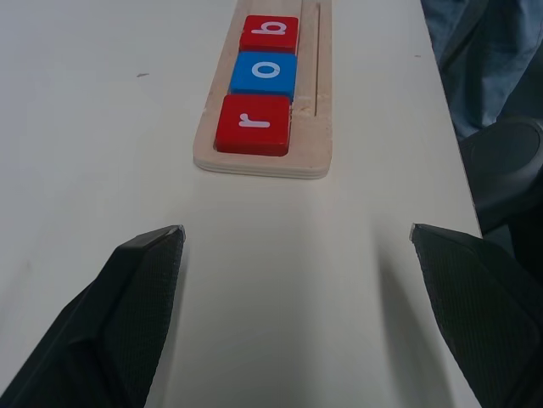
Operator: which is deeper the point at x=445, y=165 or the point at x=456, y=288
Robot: the point at x=445, y=165
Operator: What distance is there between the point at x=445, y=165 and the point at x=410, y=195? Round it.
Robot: They're about 0.03 meters apart.
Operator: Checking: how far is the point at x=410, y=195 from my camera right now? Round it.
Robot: Somewhere near 0.14 meters.
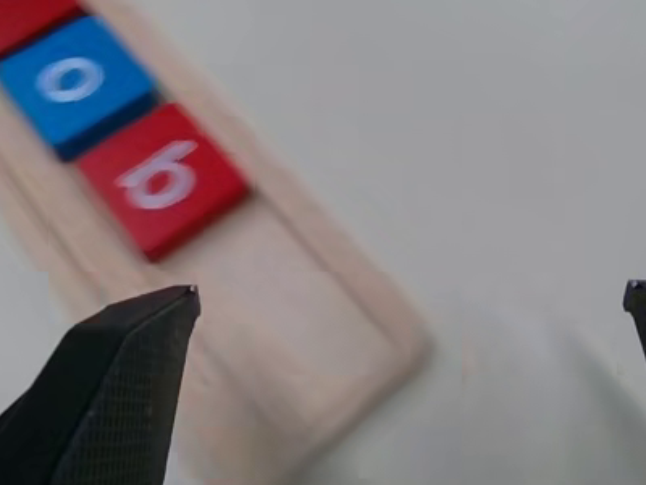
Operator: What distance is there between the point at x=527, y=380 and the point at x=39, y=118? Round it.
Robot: They're about 0.14 meters apart.
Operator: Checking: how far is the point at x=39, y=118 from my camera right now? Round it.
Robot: Somewhere near 0.16 meters.
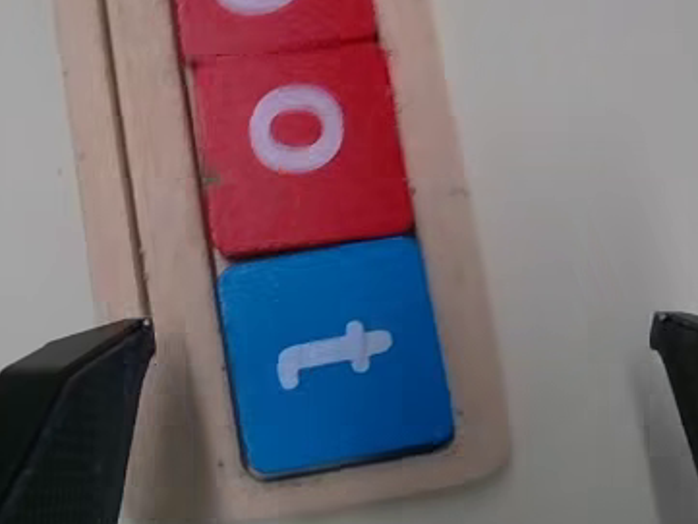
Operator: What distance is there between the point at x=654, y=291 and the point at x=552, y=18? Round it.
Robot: They're about 0.05 meters apart.
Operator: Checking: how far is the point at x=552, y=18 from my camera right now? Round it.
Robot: Somewhere near 0.14 meters.
